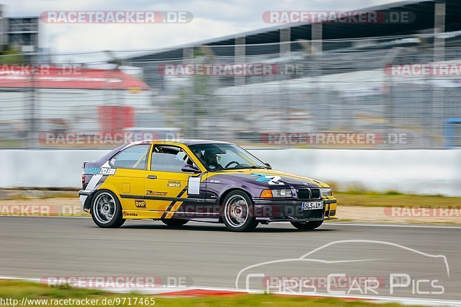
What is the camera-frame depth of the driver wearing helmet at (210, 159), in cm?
2087.5
